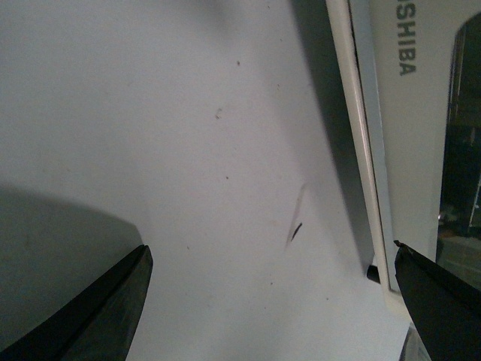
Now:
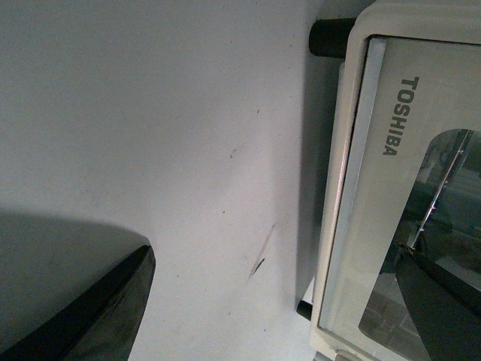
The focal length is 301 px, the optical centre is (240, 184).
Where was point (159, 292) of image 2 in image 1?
[169, 265]
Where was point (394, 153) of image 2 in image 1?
[413, 68]
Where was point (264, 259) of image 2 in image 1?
[301, 223]
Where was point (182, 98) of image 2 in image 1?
[129, 63]
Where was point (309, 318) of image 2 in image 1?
[379, 282]
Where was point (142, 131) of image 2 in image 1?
[91, 104]
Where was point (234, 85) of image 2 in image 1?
[194, 38]
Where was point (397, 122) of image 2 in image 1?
[404, 29]
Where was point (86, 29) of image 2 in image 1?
out of view
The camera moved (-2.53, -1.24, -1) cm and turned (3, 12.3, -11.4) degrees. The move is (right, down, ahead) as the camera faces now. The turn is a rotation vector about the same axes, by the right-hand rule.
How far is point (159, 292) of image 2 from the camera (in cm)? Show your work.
Match in image 1: (169, 265)
Lens distortion: small
Without the rotation = (169, 265) rotated by (-3, -12.3, 11.4) degrees = (76, 266)
Disparity in x = 76 - 159 = -83 px
Pixels from centre = 76 - 240 = -164 px
Depth = (focal length * move right - pixels from centre * move ahead) / disparity = (301 * (-2.53) - (-164) * (-1)) / (-83) = (-761.53 - 164) / (-83) = -925.53 / (-83) = 11.2 cm
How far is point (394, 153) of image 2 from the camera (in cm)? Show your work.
Match in image 1: (413, 68)
Lens distortion: small
Without the rotation = (413, 68) rotated by (-3, -12.3, 11.4) degrees = (349, 122)
Disparity in x = 349 - 394 = -45 px
Pixels from centre = 349 - 240 = 109 px
Depth = (focal length * move right - pixels from centre * move ahead) / disparity = (301 * (-2.53) - 109 * (-1)) / (-45) = (-761.53 - (-109)) / (-45) = -652.53 / (-45) = 14.5 cm
